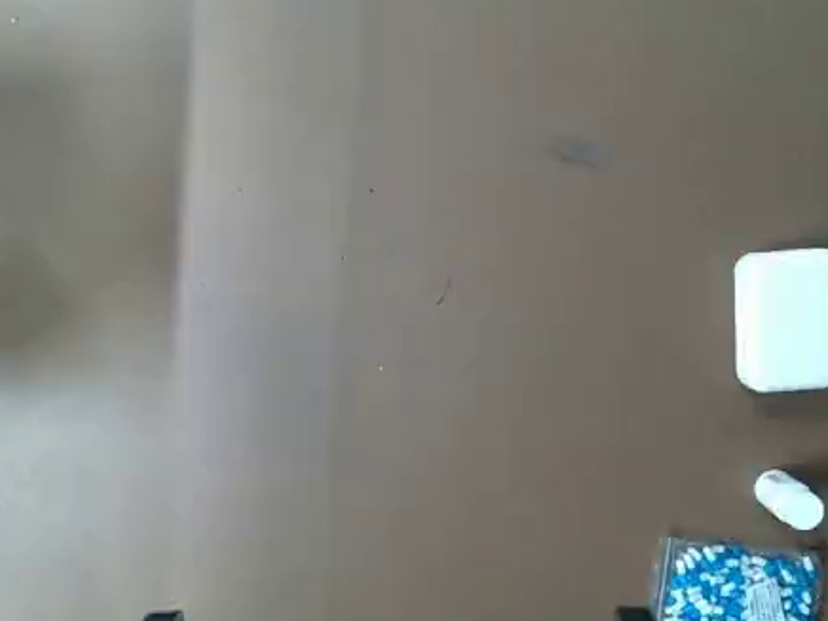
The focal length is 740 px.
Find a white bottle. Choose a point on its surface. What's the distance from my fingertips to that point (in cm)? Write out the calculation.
Where the fingertips would meet: pixel (406, 616), depth ≈ 15.6 cm
White bottle: pixel (783, 496), depth ≈ 57.5 cm
Ahead = object depth - fingertip depth = 57.5 - 15.6 = 41.9 cm
Right of the fingertips ≈ 27.3 cm
Down from the fingertips ≈ 5.4 cm
Total distance = sqrt(ahead^2 + right^2 + down^2) = sqrt(41.9^2 + 27.3^2 + 5.4^2) = 50.3 cm
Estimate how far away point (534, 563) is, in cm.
61.9
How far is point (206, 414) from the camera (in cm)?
59.9
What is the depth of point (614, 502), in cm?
61.1
